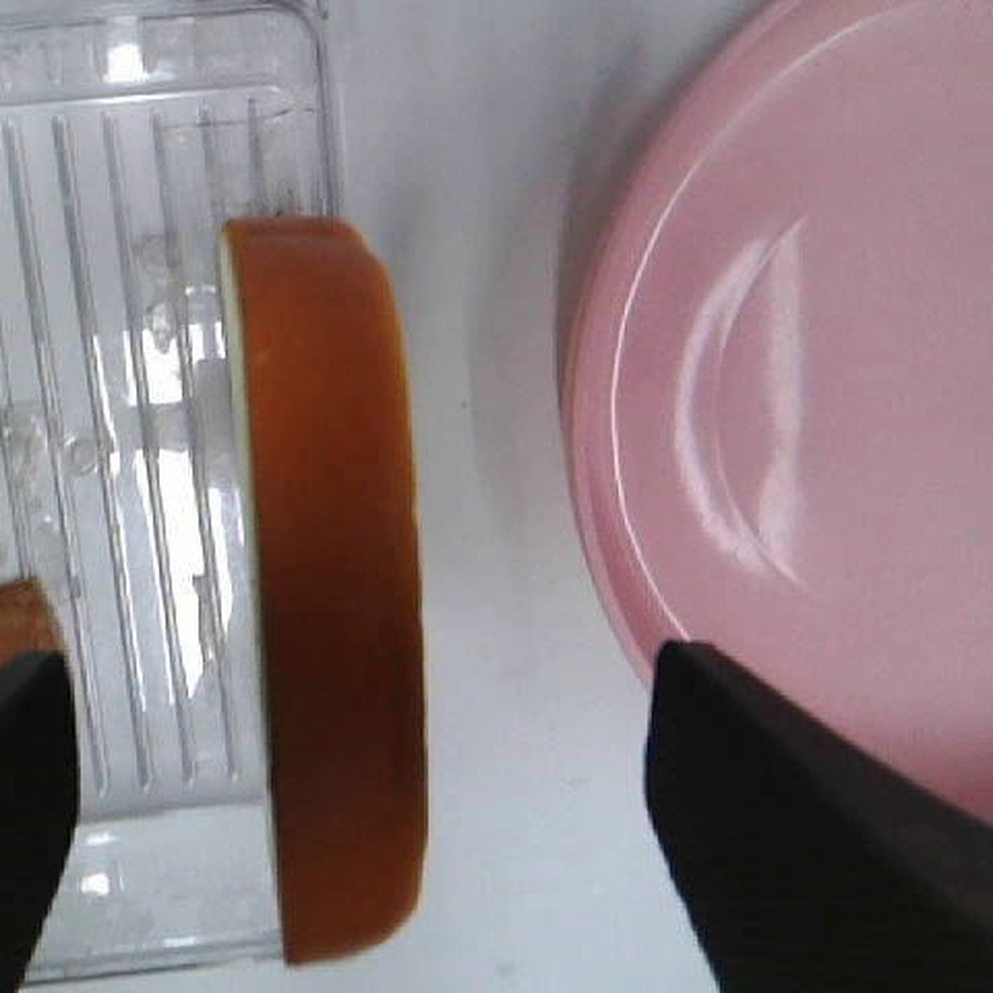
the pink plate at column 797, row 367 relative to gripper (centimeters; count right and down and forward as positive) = [10.7, -0.4, 13.3]
